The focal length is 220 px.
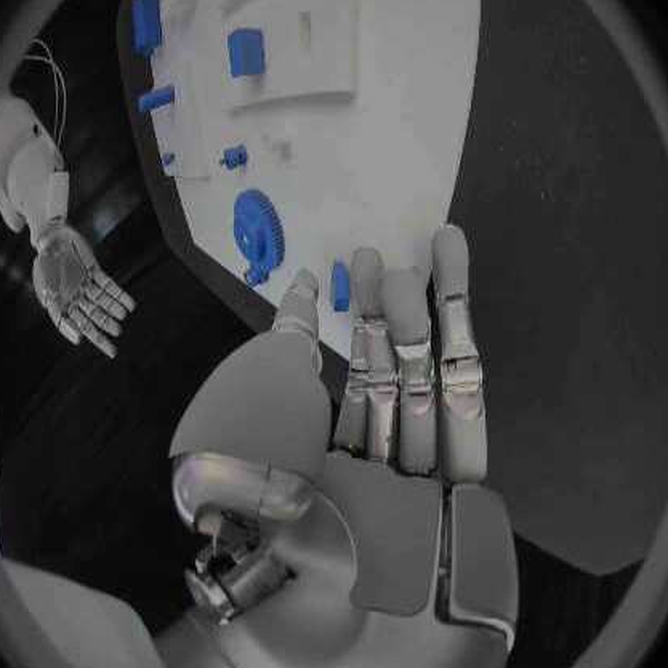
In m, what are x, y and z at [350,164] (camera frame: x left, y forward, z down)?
(-0.009, 0.104, -0.073)

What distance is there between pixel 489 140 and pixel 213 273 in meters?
0.405

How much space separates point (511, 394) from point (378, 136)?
0.144m

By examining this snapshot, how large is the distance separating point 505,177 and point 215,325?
89.5 cm

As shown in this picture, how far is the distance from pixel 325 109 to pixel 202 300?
969mm

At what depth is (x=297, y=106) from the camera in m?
0.100

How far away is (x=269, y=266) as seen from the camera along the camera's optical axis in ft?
0.615

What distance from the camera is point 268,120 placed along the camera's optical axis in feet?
0.377

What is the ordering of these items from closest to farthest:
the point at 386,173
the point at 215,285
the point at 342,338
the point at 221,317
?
the point at 386,173, the point at 342,338, the point at 215,285, the point at 221,317

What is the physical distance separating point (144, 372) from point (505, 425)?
97.6 centimetres

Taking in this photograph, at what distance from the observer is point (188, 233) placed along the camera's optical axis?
1.138ft

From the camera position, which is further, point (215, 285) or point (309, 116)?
point (215, 285)

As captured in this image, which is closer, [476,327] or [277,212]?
[476,327]

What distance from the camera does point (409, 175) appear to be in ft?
0.295

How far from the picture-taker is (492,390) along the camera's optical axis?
122 millimetres

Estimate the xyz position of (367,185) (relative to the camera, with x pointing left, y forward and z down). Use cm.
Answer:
(-1.8, 10.6, -6.3)

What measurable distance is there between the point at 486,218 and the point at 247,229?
0.168 meters

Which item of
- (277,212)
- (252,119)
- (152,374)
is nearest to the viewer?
(252,119)

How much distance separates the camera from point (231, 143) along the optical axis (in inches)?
5.74

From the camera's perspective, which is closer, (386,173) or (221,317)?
(386,173)

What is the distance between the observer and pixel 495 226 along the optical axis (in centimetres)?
7.9

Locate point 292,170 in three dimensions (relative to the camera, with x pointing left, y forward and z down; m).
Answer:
(0.027, 0.128, -0.087)

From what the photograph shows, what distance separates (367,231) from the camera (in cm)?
12.2
